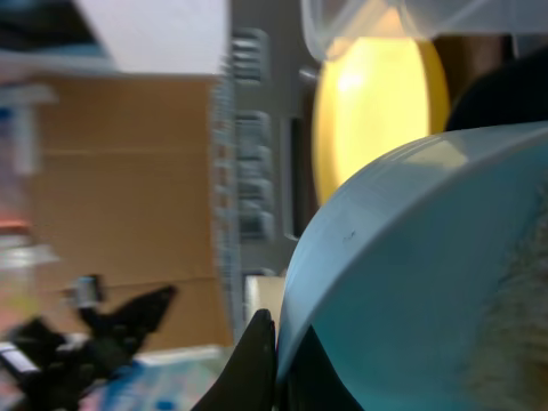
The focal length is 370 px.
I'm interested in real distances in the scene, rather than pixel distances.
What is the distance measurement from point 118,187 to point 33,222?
24.0 centimetres

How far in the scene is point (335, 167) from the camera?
13.67 inches

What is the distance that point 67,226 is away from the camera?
1032 millimetres

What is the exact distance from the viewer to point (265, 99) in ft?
1.424

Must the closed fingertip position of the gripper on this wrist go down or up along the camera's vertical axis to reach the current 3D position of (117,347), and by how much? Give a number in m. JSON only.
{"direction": "down", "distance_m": 0.145}

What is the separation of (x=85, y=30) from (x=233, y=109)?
0.752 metres

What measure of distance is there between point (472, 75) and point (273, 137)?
276 mm

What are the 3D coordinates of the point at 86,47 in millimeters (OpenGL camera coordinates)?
(-508, 429, -996)

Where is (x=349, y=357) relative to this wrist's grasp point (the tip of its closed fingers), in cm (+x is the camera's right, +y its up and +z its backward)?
(2.6, -1.8, -3.3)

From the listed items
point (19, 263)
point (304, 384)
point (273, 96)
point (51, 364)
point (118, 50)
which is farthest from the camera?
point (19, 263)

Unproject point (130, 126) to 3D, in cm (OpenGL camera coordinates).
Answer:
(-41.3, 22.9, -106.7)

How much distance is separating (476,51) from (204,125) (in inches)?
38.68

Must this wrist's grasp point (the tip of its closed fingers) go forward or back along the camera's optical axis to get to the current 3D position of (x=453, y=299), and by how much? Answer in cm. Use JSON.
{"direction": "forward", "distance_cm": 3.7}

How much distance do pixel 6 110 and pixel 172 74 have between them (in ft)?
1.505

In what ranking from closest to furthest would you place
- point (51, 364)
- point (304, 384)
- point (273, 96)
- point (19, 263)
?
point (304, 384)
point (273, 96)
point (51, 364)
point (19, 263)

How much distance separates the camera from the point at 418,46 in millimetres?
196

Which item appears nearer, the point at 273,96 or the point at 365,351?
the point at 365,351

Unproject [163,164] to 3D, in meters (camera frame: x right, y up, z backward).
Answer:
(-0.320, 0.118, -1.080)

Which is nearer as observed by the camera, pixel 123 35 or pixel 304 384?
pixel 304 384

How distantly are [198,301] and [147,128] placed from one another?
53.2cm

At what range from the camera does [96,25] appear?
786 mm

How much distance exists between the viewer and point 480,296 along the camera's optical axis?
0.133m

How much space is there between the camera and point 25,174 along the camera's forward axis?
1009mm

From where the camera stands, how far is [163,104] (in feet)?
3.556

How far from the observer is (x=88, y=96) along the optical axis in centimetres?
104.7

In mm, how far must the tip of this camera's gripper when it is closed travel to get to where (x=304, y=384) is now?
33

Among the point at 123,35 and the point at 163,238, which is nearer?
the point at 123,35
